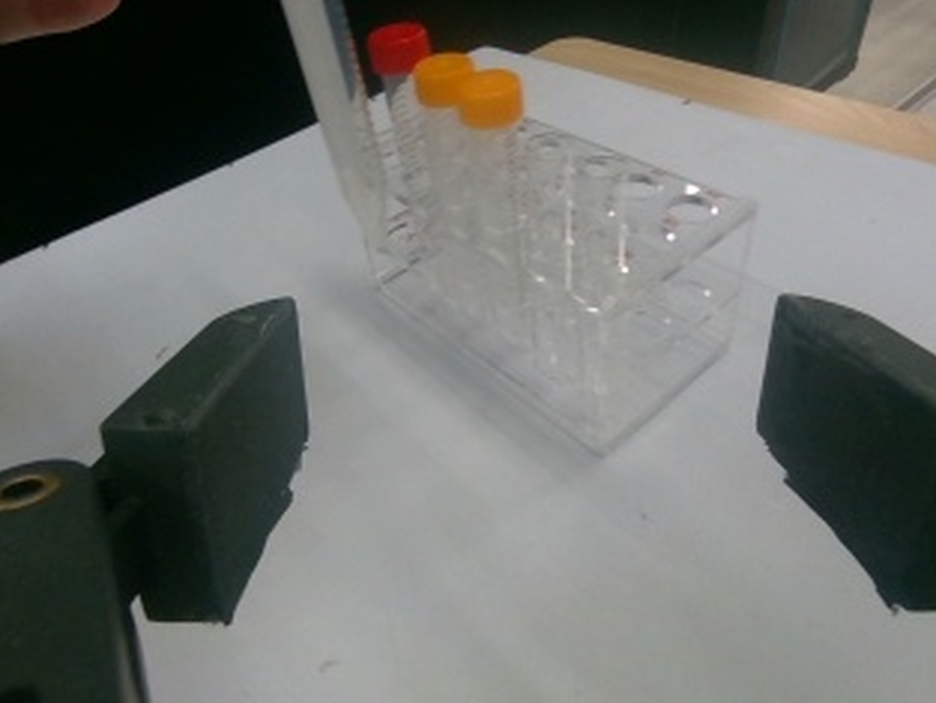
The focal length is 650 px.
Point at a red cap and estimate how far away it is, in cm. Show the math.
Position in the image: (396, 40)
Endpoints: (369, 47), (429, 47)
Size in the image = 429 − 369 = 60 px
Actual size ≈ 2.1 cm
Distance = focal length × actual size ÷ size in the image = 650 × 2.1 ÷ 60 = 22.8 cm
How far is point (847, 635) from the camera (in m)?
0.189
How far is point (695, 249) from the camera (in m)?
0.214
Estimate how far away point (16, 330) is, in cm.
33.4
